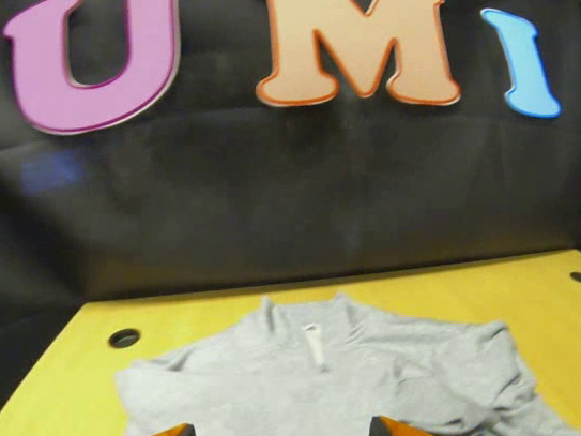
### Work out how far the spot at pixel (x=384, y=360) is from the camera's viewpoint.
The depth is 13.3 inches.

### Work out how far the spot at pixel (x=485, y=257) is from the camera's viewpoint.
The depth is 23.4 inches.

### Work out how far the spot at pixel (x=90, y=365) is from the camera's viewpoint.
The depth is 14.0 inches.

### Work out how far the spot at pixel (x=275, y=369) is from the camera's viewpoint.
The depth is 12.7 inches.

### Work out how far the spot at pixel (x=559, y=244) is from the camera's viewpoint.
The depth is 24.8 inches.

